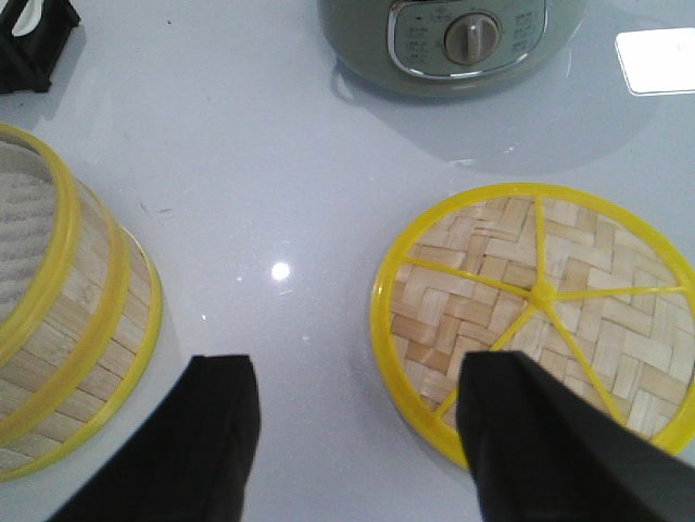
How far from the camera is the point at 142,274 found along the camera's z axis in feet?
1.305

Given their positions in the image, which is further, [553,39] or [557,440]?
[553,39]

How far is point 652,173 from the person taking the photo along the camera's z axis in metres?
0.426

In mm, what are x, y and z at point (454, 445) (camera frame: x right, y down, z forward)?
(66, 118, 324)

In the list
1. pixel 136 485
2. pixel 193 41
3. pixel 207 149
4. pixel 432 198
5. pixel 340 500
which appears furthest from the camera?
pixel 193 41

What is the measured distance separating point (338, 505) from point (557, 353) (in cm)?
16.3

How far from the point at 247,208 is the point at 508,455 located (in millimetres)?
397

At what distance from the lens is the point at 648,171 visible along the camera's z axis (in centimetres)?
42.7

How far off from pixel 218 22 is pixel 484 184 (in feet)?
1.155

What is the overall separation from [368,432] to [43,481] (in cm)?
22.0

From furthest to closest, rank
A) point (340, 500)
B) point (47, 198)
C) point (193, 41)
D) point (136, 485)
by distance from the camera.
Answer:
point (193, 41) > point (47, 198) > point (340, 500) > point (136, 485)

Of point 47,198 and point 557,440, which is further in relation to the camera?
point 47,198

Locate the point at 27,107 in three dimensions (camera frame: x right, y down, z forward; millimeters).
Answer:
(-326, -146, 557)

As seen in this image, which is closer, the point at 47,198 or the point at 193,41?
the point at 47,198

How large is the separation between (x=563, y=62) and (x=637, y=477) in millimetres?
501

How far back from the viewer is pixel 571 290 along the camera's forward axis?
13.58 inches

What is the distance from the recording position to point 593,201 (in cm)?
39.7

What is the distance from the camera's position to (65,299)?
307mm

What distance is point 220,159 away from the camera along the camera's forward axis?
19.24 inches

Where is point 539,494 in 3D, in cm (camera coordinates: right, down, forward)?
(2.7, 3.3, 7.4)

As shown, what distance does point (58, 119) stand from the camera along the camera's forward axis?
542 mm

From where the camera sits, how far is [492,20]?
0.393m

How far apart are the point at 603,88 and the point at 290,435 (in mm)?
392
